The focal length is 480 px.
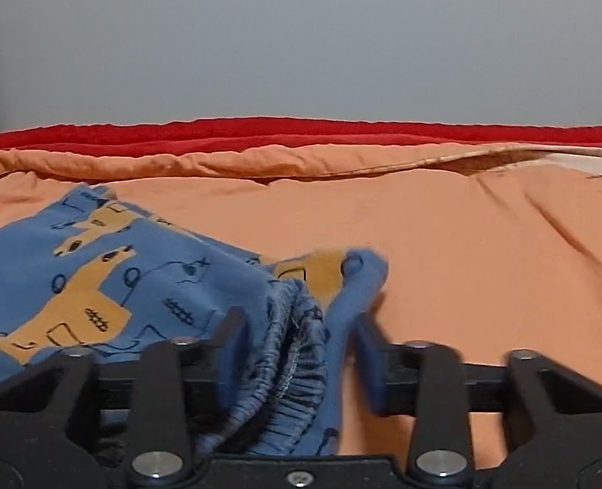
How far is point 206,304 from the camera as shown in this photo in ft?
0.59

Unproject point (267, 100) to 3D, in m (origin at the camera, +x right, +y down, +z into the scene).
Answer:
(-0.093, -0.393, 1.291)

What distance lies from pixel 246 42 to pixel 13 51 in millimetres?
798

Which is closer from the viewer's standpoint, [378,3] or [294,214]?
[294,214]

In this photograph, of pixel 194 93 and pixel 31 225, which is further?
pixel 194 93

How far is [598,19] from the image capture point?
105.8 centimetres

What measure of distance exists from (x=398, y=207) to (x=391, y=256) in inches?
2.37

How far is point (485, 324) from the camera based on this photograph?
0.20m

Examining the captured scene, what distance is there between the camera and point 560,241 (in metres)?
0.26

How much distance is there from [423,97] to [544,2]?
43.9 centimetres

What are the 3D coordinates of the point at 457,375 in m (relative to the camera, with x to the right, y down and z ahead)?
(0.029, 0.025, 0.086)

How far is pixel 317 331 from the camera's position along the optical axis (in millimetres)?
141

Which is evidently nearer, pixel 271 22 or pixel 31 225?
pixel 31 225

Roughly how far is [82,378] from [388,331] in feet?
0.48

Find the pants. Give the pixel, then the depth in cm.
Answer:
[69, 299], 19.2 cm

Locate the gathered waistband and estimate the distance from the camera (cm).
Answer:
(289, 364), 13.7 cm

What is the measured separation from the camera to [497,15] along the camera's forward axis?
1101mm

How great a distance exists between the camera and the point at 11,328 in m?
0.18

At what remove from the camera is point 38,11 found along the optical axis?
1214mm
